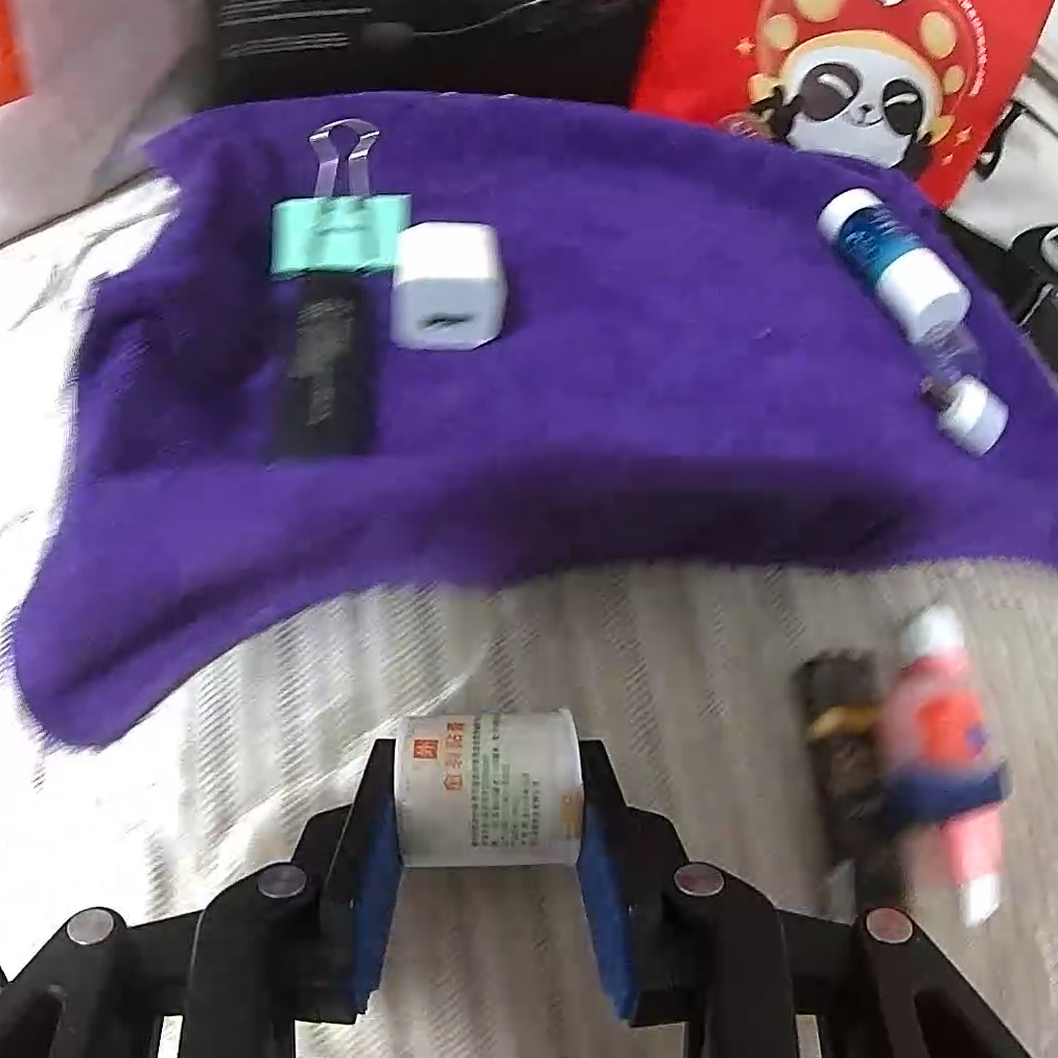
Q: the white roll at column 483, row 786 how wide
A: 0.031 meters
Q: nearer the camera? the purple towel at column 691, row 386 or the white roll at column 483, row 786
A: The white roll
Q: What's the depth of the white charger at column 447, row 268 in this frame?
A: 0.157 meters
